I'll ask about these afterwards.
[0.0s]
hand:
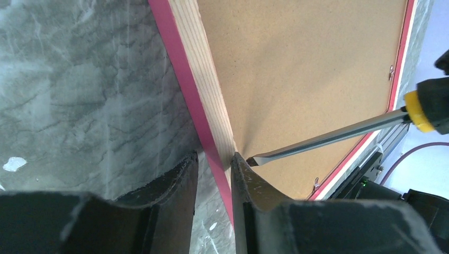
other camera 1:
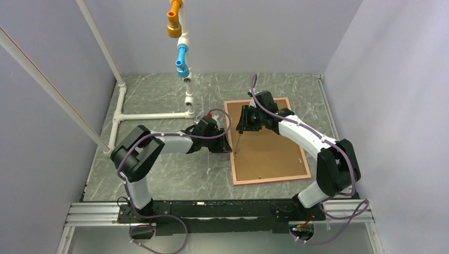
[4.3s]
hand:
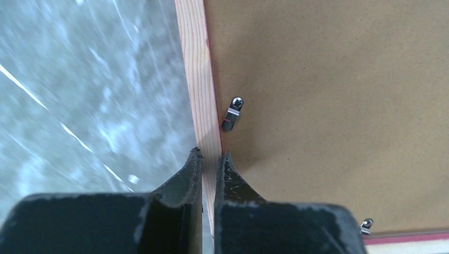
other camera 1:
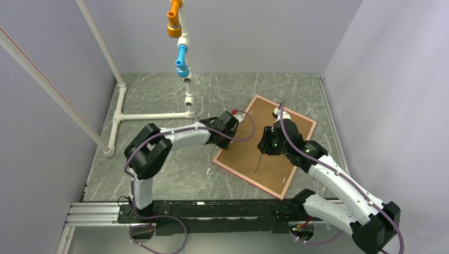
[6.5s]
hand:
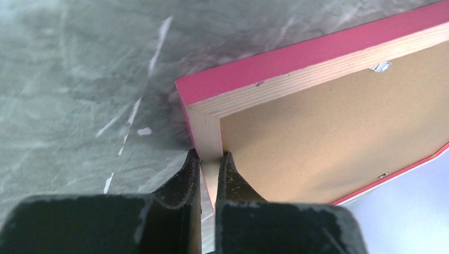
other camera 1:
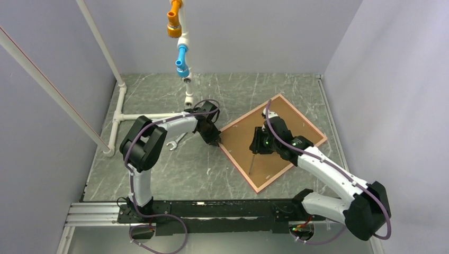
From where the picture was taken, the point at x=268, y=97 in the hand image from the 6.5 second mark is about 11 cm away.
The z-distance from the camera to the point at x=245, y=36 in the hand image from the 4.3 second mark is 13 cm.
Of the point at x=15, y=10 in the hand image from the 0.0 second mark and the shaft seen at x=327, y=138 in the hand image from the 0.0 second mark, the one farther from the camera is the shaft seen at x=327, y=138 in the hand image from the 0.0 second mark.
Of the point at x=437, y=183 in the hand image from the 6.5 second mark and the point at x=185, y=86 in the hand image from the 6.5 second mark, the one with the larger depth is the point at x=437, y=183 in the hand image from the 6.5 second mark.
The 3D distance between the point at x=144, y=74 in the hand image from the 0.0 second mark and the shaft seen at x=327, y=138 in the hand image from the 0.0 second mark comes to 10 cm.
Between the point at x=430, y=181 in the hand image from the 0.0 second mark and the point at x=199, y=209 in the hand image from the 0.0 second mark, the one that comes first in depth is the point at x=199, y=209 in the hand image from the 0.0 second mark.
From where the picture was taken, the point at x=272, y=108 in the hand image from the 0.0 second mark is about 18 cm away.
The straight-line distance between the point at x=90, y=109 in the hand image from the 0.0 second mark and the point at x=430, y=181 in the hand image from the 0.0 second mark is 78 cm.
